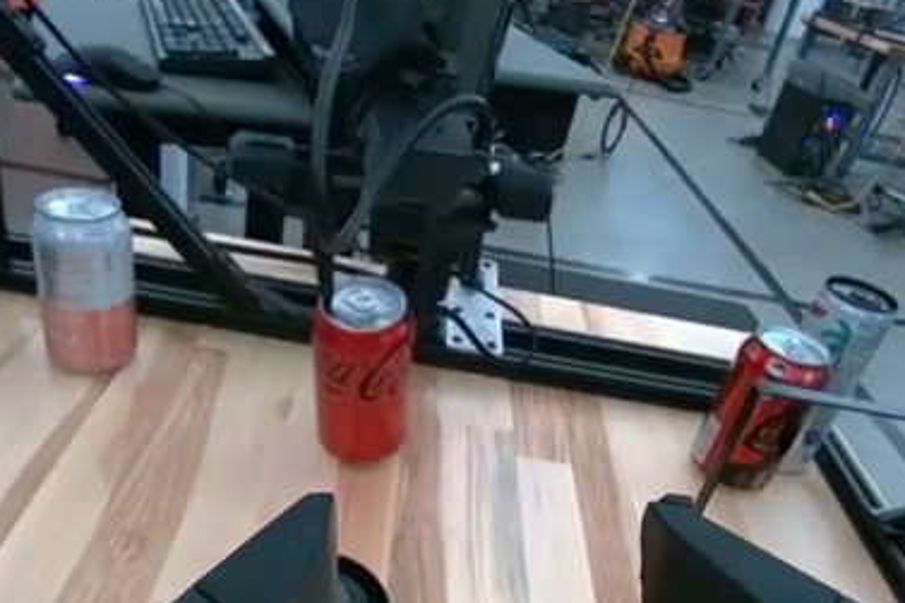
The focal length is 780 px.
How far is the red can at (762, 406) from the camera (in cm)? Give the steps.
Real size ≈ 6.6 cm
Edge pixels: (724, 385), (801, 429)
Size in the image = √((801 - 724)² + (429 - 385)²) = 89 px
Distance from the camera = focal length · real size / size in the image = 780 · 6.6 / 89 = 57.8 cm
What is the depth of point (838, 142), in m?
4.572
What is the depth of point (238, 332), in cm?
67.3
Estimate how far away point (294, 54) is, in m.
1.068
